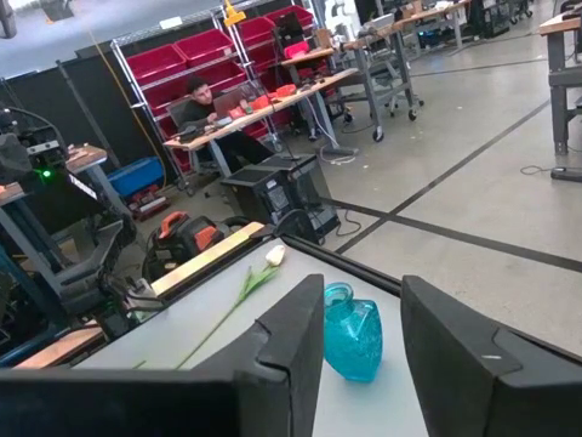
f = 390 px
Distance from the point at x=432, y=74 to the point at x=349, y=147 (centimetres)? No need to be exact. Don't use digits. Two hundred twenty-four centimetres.
The point at x=392, y=166 and the point at x=432, y=74: which one is nearer to the camera? The point at x=392, y=166.
Tell me the distance from the viewpoint to the point at x=326, y=228. (Unit: centimetres) No need to be exact. Don't use digits. Two hundred sixty-four centimetres.
For this image, determine the depth of the point at x=97, y=124. (Unit: centimetres) No need to be exact. Don't use digits. Four hundred twenty-seven centimetres.
Depth to the point at x=203, y=170, please. (Unit: centimetres) No need to be exact. Don't use digits. Four hundred two centimetres.
depth of the point at x=349, y=147
(Unit: centimetres) No need to be exact. Don't use digits. Three hundred ninety-six centimetres.
What's the 3D distance the point at x=97, y=124 to the point at x=412, y=413 (centimetres)? No need to be exact. Don't use digits. Four hundred fifty-six centimetres.
